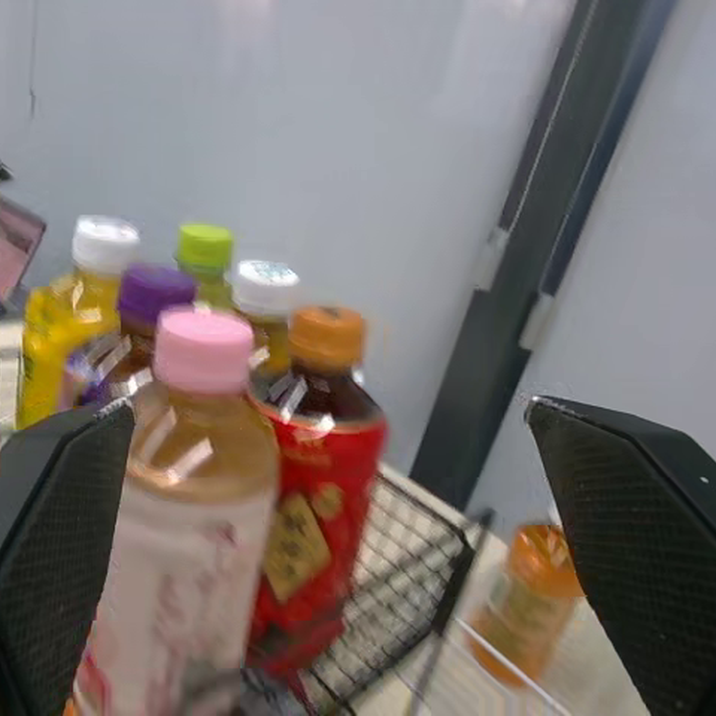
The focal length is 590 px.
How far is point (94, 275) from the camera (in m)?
0.35
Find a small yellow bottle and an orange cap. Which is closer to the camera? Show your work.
Small yellow bottle: at (70, 312), depth ≈ 34.5 cm
Orange cap: at (325, 339), depth ≈ 22.1 cm
Comparison: 22.1 < 34.5
Closer to the camera: orange cap
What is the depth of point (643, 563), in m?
0.07
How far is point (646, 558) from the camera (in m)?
0.07
